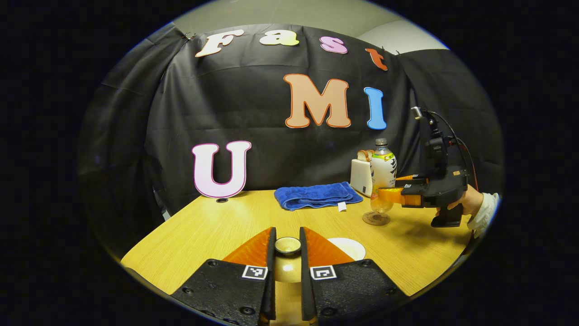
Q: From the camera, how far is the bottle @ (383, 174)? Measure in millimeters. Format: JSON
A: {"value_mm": 275}
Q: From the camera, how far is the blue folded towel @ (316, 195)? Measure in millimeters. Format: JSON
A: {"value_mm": 570}
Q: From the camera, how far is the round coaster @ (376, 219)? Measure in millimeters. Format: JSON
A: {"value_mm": 362}
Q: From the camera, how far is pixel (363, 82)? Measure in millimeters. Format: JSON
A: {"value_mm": 680}
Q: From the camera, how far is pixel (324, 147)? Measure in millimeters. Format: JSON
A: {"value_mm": 747}
